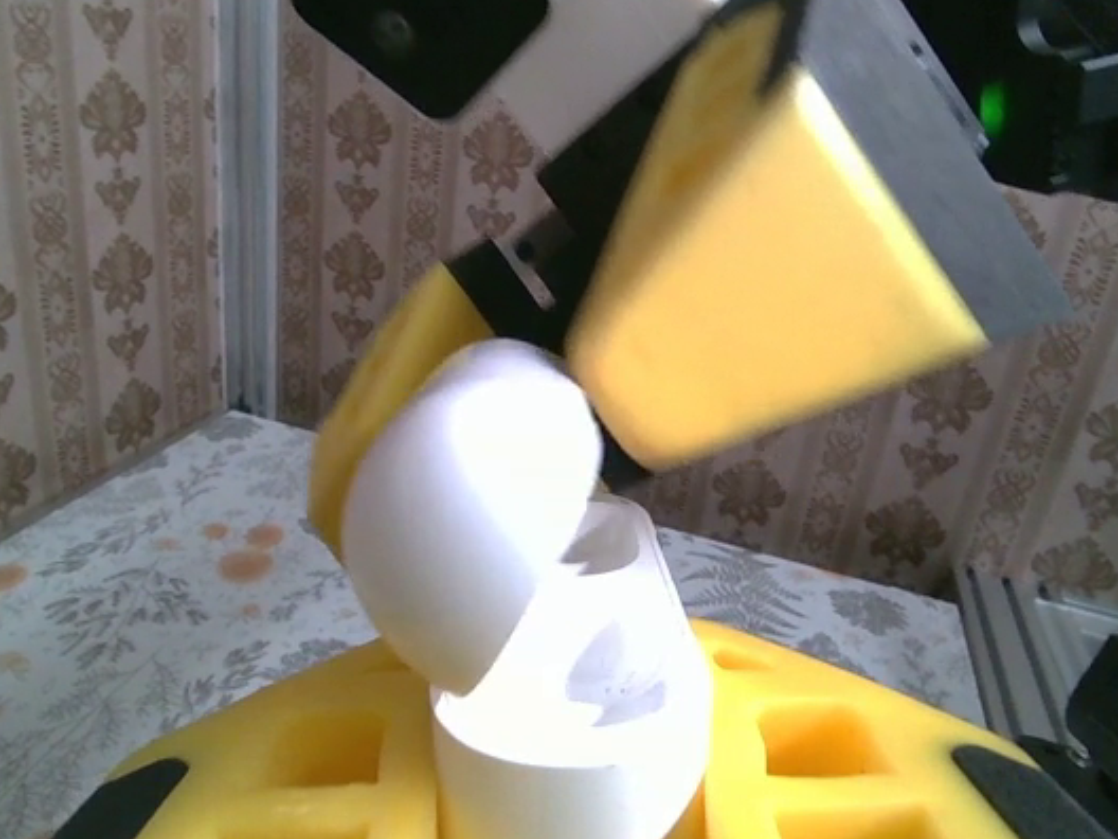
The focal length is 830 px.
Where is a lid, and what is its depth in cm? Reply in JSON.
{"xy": [471, 490], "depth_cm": 6.2}
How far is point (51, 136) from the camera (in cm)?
62.0
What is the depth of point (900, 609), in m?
0.663
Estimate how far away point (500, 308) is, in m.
0.167
